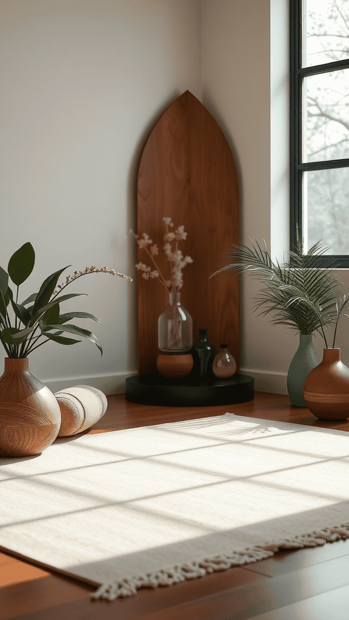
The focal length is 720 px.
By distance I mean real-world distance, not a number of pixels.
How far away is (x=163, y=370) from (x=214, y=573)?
2.68 metres

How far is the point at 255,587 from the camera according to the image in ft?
5.25

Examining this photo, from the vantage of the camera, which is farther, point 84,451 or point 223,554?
point 84,451

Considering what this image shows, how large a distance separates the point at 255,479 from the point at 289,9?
11.0 feet

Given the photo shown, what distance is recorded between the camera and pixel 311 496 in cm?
225

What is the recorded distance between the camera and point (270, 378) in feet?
15.1

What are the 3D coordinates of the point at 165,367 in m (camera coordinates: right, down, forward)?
(-0.06, 0.34, 4.34)

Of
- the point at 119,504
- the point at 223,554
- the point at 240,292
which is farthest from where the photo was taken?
the point at 240,292

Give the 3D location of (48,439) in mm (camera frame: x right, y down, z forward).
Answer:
(-488, 502, 2795)

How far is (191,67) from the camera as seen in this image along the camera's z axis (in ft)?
16.1

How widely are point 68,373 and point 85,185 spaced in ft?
3.73

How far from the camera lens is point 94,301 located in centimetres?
443

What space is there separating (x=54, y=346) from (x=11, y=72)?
157 cm

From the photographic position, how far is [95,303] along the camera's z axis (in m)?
4.43

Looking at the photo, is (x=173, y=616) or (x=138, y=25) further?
(x=138, y=25)

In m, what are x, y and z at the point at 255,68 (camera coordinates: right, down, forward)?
(0.52, -1.55, 4.64)

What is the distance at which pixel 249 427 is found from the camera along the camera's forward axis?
11.1ft

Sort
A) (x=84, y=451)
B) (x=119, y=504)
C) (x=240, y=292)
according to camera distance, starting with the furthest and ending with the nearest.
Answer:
(x=240, y=292) > (x=84, y=451) > (x=119, y=504)

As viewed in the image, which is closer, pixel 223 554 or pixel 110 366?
pixel 223 554

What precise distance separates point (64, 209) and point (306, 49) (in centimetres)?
188

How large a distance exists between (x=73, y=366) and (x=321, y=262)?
64.2 inches

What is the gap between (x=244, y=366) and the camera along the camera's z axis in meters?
4.81

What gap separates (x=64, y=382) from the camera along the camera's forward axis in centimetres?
429
